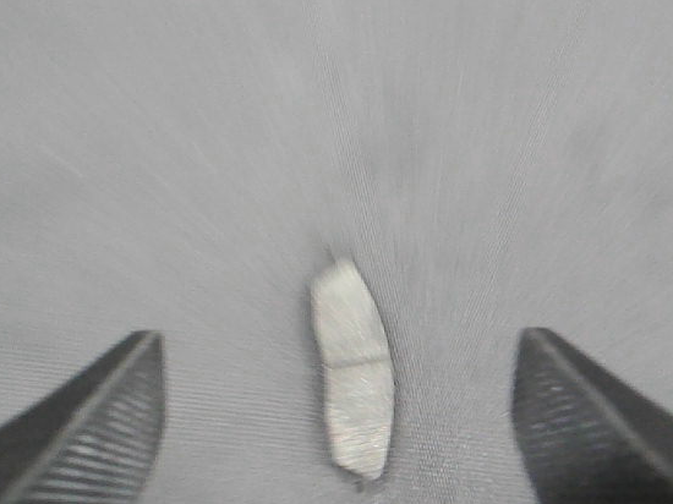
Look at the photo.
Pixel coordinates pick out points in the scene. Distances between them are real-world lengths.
The direct distance between pixel (x=453, y=212) and pixel (x=301, y=23) works out to 13.9 centimetres.
The actual distance between pixel (x=277, y=482) and pixel (x=60, y=16) is close to 27.9 centimetres.
The actual distance between pixel (x=285, y=51) and pixel (x=658, y=269) is close to 24.0 centimetres.
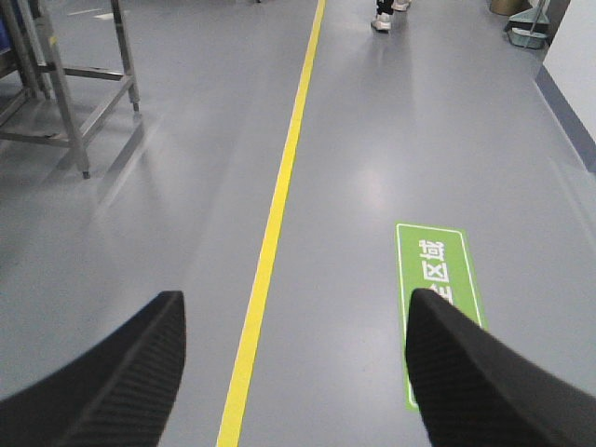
The direct distance between pixel (x=520, y=33) and pixel (x=307, y=335) works out to 289.3 centimetres.
The actual distance between pixel (x=437, y=123) and pixel (x=555, y=200) is close to 70.1 centimetres.
The actual distance between pixel (x=483, y=296) and pixel (x=366, y=123) is close to 111.9 centimetres.
